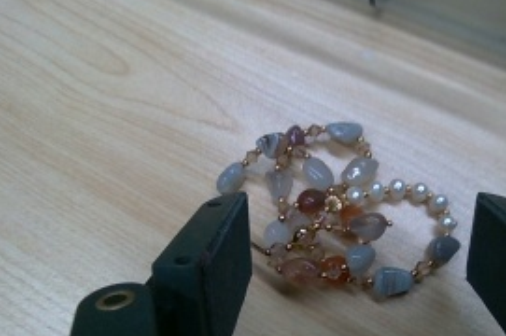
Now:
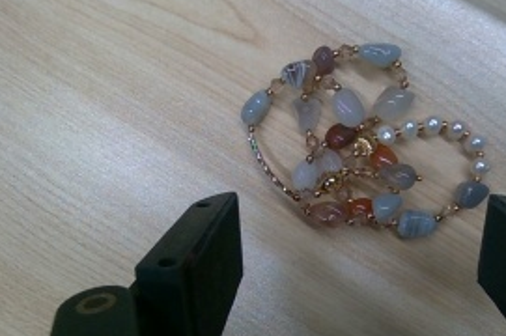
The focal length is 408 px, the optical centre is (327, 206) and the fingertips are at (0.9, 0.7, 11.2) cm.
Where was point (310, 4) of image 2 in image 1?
[282, 100]
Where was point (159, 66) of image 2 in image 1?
[143, 149]
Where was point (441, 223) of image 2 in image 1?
[417, 282]
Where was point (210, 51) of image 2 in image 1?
[191, 137]
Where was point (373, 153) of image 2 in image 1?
[343, 210]
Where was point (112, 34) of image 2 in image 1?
[105, 125]
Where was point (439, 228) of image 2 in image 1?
[416, 289]
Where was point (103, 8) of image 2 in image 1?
[101, 107]
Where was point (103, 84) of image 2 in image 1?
[86, 166]
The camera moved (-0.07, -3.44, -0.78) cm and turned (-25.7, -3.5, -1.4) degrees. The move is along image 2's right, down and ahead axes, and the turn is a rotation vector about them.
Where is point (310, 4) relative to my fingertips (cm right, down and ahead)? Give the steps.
In image 1: (282, 100)
Lens distortion: small
Without the rotation = (282, 100) rotated by (25.7, 3.5, 1.4) degrees = (305, -139)
Parallax in y = -139 - 4 = -143 px
Pixels from centre = -139 - 206 = -345 px
Depth = (focal length * move down - pixels from centre * move ahead) / parallax = (408 * (-3.44) - (-345) * (-0.78)) / (-143) = (-1403.52 - 269.1) / (-143) = -1672.62 / (-143) = 11.7 cm
Right of the camera = (x - centre x) * depth / focal length = (310 - 327) * 11.7 / 408 = -0.5 cm
Down from the camera = (y - centre y) * depth / focal length = (4 - 206) * 11.7 / 408 = -5.8 cm
From the fingertips = (right, down, depth) - fingertips = (-0.5, -5.8, 11.7) - (0.9, 0.7, 11.2) = (-1.4, -6.5, 0.5) cm
Between the fingers? no
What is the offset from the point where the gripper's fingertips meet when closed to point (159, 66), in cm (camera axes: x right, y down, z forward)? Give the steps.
In image 1: (143, 149)
Lens distortion: small
Without the rotation = (143, 149) rotated by (25.7, 3.5, 1.4) degrees = (145, -66)
Parallax in y = -66 - 66 = -132 px
Pixels from centre = -66 - 206 = -272 px
Depth = (focal length * move down - pixels from centre * move ahead) / parallax = (408 * (-3.44) - (-272) * (-0.78)) / (-132) = (-1403.52 - 212.16) / (-132) = -1615.68 / (-132) = 12.2 cm
Right of the camera = (x - centre x) * depth / focal length = (159 - 327) * 12.2 / 408 = -5.0 cm
Down from the camera = (y - centre y) * depth / focal length = (66 - 206) * 12.2 / 408 = -4.2 cm
From the fingertips = (right, down, depth) - fingertips = (-5.0, -4.2, 12.2) - (0.9, 0.7, 11.2) = (-5.9, -4.9, 1.0) cm
Between the fingers? no
